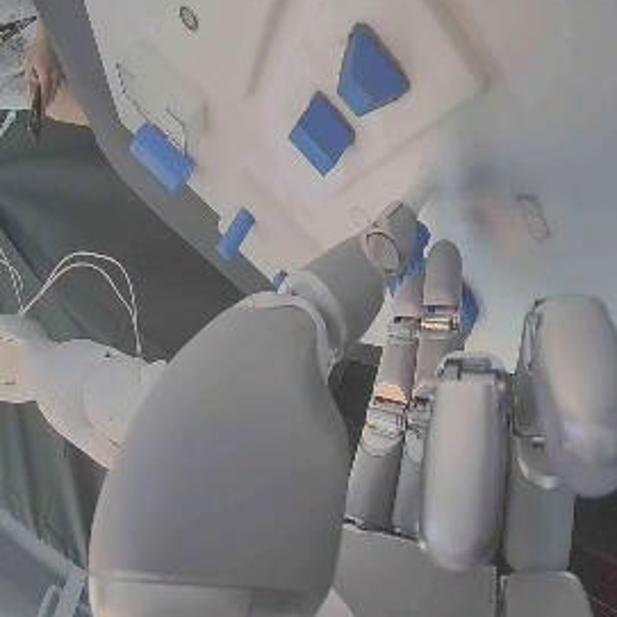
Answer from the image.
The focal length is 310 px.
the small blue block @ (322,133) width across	2 centimetres
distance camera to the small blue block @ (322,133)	11 centimetres
